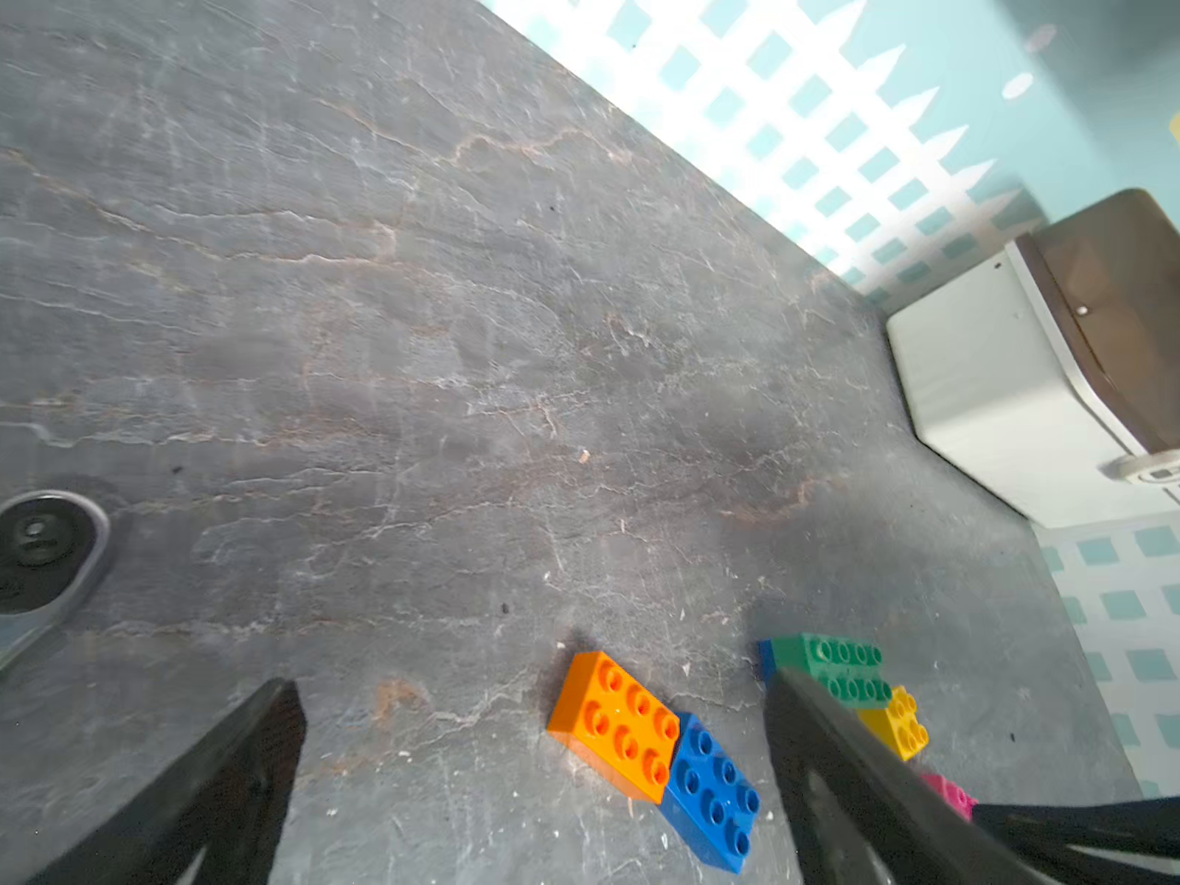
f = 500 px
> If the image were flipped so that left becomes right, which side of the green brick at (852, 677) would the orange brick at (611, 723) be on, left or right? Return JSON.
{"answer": "right"}
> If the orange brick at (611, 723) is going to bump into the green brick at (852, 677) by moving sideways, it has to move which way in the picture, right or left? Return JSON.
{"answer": "right"}
